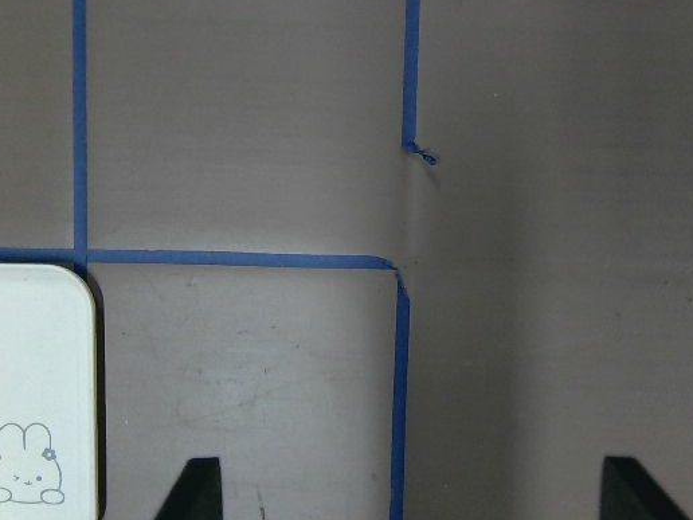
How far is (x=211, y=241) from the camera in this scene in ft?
1.52

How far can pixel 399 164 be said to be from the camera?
453 millimetres

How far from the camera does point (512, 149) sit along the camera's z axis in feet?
1.47

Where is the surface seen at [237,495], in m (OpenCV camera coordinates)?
(-0.084, 0.180, 0.486)

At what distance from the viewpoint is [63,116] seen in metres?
0.46

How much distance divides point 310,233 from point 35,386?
239 millimetres

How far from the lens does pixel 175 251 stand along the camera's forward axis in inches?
18.38

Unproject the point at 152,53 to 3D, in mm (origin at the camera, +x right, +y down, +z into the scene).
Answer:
(-140, -150, 451)

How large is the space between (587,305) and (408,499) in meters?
0.20

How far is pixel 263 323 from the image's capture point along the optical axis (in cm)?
47.0

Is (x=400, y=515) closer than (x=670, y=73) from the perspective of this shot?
No

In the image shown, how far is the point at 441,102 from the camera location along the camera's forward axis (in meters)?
0.45

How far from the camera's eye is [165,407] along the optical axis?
480mm

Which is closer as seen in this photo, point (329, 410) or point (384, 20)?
point (384, 20)

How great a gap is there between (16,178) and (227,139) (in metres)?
0.16

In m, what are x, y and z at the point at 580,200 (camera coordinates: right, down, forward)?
(0.173, -0.044, 0.451)

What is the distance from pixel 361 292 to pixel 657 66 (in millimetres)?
271

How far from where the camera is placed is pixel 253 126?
454mm

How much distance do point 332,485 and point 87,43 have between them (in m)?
0.38

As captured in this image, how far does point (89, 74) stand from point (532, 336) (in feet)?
1.24

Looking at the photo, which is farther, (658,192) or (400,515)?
(400,515)
